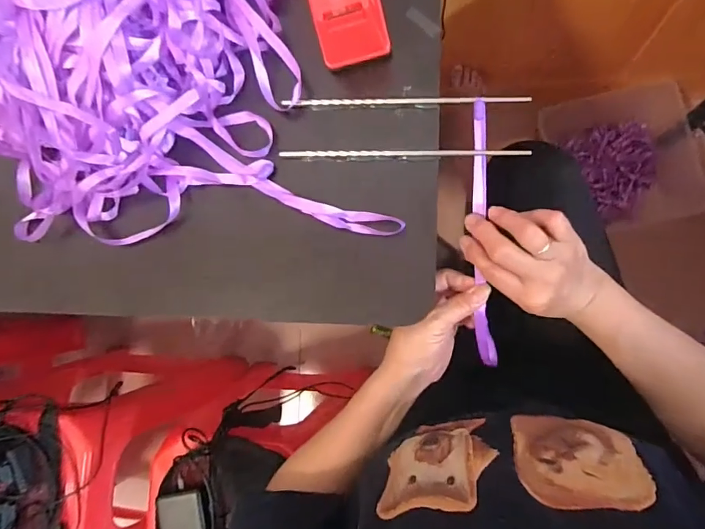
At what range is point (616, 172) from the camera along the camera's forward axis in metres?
1.033

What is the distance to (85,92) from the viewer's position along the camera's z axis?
0.405m

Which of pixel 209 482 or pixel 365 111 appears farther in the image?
pixel 209 482

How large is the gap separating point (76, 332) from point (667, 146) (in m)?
1.627

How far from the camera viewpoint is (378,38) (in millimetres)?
383

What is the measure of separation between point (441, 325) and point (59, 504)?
0.761m

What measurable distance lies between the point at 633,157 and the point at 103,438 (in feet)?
4.076

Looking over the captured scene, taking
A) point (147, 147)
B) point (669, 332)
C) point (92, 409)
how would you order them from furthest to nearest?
1. point (92, 409)
2. point (147, 147)
3. point (669, 332)

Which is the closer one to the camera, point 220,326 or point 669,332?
point 669,332

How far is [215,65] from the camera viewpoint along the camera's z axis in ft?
1.428

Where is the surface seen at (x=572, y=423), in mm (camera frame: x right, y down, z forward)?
(178, 129, 349)

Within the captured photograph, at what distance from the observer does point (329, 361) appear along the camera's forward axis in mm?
1228

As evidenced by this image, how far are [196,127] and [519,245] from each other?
0.311 m

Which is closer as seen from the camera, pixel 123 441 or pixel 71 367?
pixel 123 441

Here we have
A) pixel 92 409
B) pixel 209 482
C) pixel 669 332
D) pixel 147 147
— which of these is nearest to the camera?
pixel 669 332

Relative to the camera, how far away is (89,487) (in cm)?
78.2

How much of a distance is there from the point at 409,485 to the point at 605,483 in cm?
13.4

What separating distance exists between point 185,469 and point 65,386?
2.429ft

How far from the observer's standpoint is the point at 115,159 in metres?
0.433

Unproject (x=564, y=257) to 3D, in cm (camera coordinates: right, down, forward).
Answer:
(18.0, -0.6, 36.7)

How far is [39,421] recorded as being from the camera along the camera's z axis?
2.709ft

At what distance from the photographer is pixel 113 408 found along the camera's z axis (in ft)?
2.766

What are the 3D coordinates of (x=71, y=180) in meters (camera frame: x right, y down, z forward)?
(-0.257, -0.078, 0.442)
